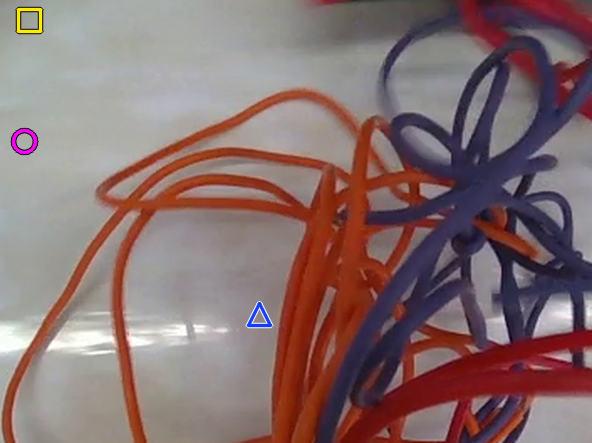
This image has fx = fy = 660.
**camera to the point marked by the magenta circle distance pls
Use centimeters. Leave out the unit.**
14

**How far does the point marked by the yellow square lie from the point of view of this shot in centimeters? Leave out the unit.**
14

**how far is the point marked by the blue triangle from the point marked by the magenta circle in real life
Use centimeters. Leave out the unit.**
6

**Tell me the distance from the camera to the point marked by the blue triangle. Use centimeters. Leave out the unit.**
14

